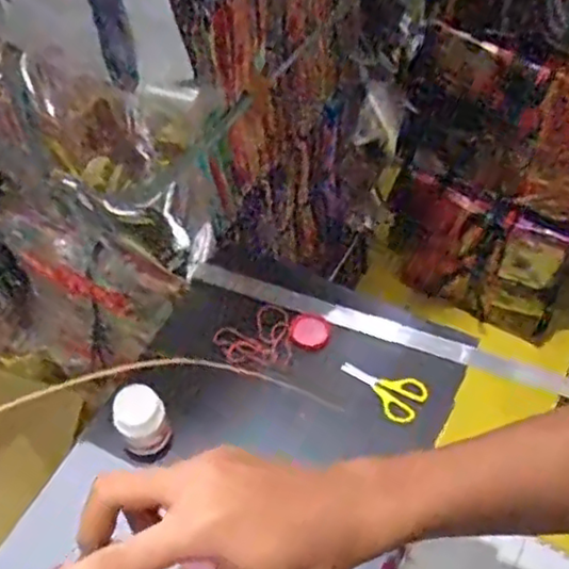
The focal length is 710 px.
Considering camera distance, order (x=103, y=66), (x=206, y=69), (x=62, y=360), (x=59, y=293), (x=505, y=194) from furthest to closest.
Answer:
(x=505, y=194)
(x=62, y=360)
(x=59, y=293)
(x=206, y=69)
(x=103, y=66)

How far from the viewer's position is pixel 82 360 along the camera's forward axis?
1.40 meters

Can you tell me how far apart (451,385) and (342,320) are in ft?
0.56

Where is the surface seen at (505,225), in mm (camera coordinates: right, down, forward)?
(506, -134, 1623)

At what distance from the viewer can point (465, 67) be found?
1.43m

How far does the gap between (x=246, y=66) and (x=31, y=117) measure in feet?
1.00

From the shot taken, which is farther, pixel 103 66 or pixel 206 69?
pixel 206 69

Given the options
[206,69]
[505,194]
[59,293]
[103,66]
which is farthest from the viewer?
[505,194]

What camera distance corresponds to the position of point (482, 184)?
1622mm

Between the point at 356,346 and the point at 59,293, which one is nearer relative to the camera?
the point at 356,346

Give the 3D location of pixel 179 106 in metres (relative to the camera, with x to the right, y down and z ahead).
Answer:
(-0.119, -0.202, 0.829)

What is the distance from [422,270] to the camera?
1.82 meters

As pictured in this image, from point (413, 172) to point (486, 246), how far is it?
25.0cm

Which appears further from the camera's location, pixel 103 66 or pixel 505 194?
pixel 505 194

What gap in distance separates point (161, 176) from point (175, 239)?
10.1 cm

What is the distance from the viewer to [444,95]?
151.4cm

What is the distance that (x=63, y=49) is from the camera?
0.77 metres

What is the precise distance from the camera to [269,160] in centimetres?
119.2

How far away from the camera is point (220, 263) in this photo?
3.411ft

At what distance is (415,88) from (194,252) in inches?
29.86

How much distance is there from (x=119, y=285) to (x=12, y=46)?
0.41 meters

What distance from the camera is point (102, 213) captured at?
1000 mm

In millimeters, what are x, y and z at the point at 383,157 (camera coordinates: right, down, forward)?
(221, -283, 1605)
